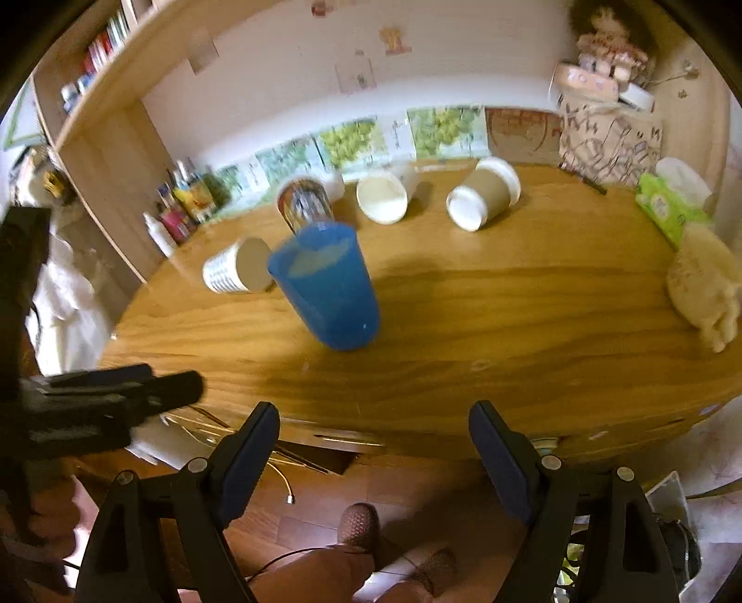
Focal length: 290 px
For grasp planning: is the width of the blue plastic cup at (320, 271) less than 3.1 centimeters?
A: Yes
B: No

B

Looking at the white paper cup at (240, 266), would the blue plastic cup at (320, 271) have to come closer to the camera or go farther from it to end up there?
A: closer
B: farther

B

